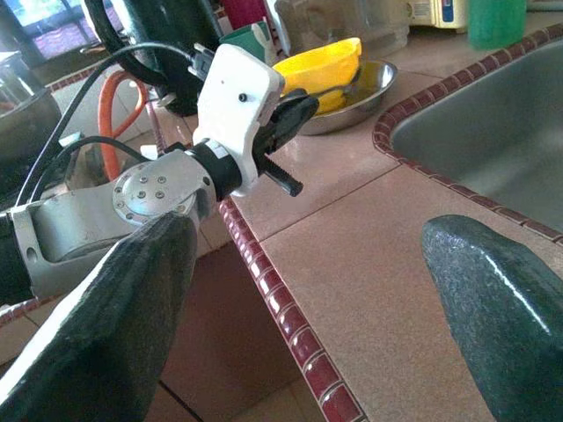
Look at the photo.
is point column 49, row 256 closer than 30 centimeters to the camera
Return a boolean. True
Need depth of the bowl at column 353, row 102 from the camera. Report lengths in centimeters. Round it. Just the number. 39
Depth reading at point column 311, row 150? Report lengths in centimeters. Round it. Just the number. 37
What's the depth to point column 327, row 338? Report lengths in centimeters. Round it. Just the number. 20
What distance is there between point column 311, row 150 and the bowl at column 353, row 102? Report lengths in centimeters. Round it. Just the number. 8
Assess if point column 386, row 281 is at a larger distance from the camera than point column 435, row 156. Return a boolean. False
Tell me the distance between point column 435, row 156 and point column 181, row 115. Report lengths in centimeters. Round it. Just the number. 43
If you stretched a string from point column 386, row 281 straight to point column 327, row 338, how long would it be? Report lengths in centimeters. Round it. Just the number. 5
